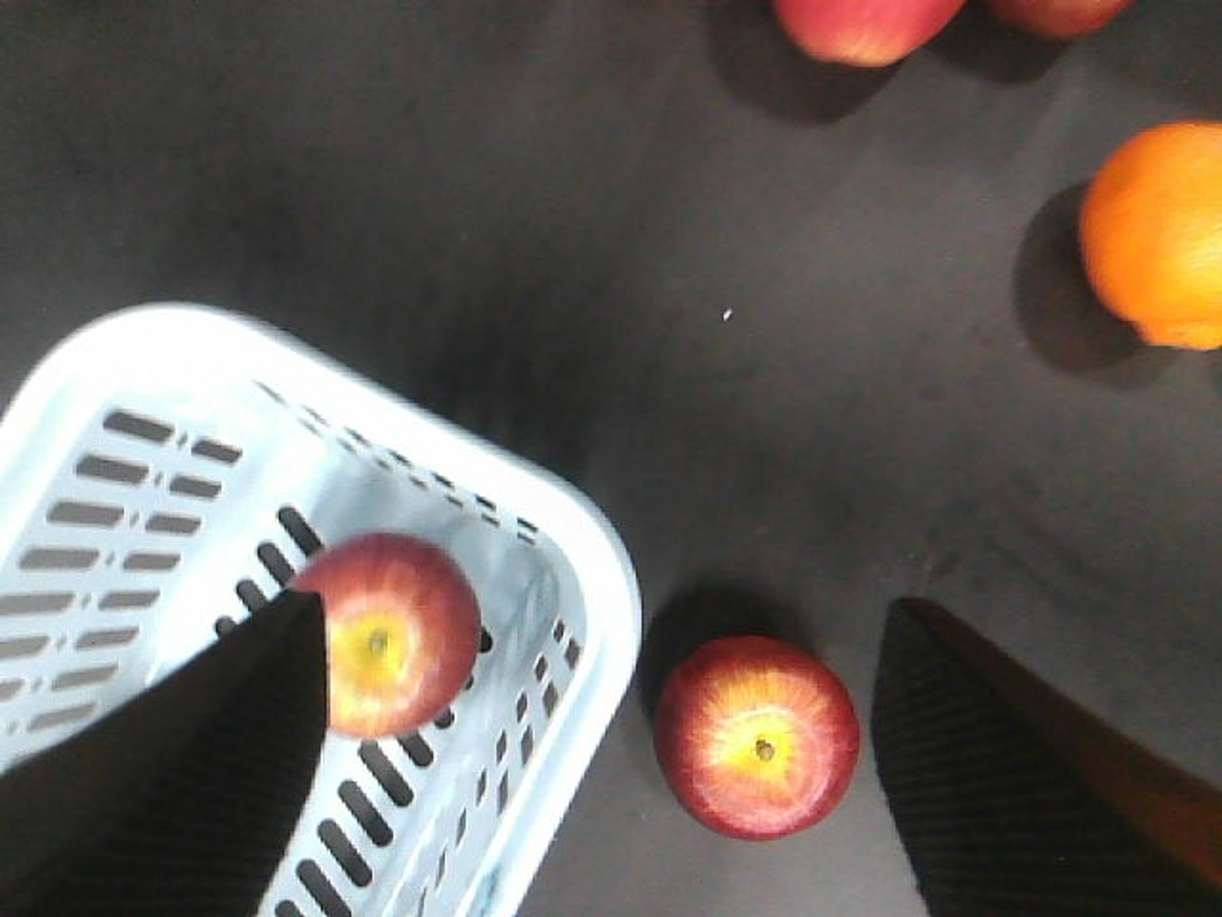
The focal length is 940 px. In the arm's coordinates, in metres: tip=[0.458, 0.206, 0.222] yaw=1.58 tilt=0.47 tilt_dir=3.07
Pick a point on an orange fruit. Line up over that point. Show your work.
Orange fruit: pixel (1152, 211)
Spot straight below the gripper: (582, 582)
Offset right in the picture ≈ 0.231 m
Offset up in the picture ≈ 0.148 m
Picture right, in the arm's axes = (cos(yaw), sin(yaw)) = (cos(1.58), sin(1.58)) = (-0.009, 1.000)
Picture up, in the arm's axes = (-sin(yaw), cos(yaw)) = (-1.000, -0.009)
Move = offset right × picture right + offset up × picture up = 0.231 × (-0.009, 1.000) + 0.148 × (-1.000, -0.009) = (-0.150, 0.230) m
Target = tip + move = (0.458, 0.206) + (-0.150, 0.230) = (0.308, 0.436) m
Distance to move = √((-0.150)² + 0.230²) = 0.275 m
Already lined up (within 0.02 m)? 0.275 ≥ 0.02, so no
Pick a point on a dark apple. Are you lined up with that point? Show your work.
Dark apple: pixel (757, 734)
Spot straight below the gripper: (582, 582)
Offset right in the picture ≈ 0.068 m
Offset up in the picture ≈ -0.060 m
Picture right, in the arm's axes = (cos(yaw), sin(yaw)) = (cos(1.58), sin(1.58)) = (-0.009, 1.000)
Picture up, in the arm's axes = (-sin(yaw), cos(yaw)) = (-1.000, -0.009)
Move = offset right × picture right + offset up × picture up = 0.068 × (-0.009, 1.000) + (-0.060) × (-1.000, -0.009) = (0.059, 0.069) m
Target = tip + move = (0.458, 0.206) + (0.059, 0.069) = (0.517, 0.275) m
Distance to move = √(0.059² + 0.069²) = 0.091 m
Lined up (within 0.02 m)? 0.091 ≥ 0.02, so no
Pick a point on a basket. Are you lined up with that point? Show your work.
Basket: pixel (188, 449)
Spot straight below the gripper: (582, 582)
Offset right in the picture ≈ -0.142 m
Offset up in the picture ≈ 0.042 m
Picture right, in the arm's axes = (cos(yaw), sin(yaw)) = (cos(1.58), sin(1.58)) = (-0.009, 1.000)
Picture up, in the arm's axes = (-sin(yaw), cos(yaw)) = (-1.000, -0.009)
Move = offset right × picture right + offset up × picture up = -0.142 × (-0.009, 1.000) + 0.042 × (-1.000, -0.009) = (-0.041, -0.142) m
Target = tip + move = (0.458, 0.206) + (-0.041, -0.142) = (0.417, 0.064) m
Distance to move = √((-0.041)² + (-0.142)²) = 0.148 m
Lined up (within 0.02 m)? 0.148 ≥ 0.02, so no
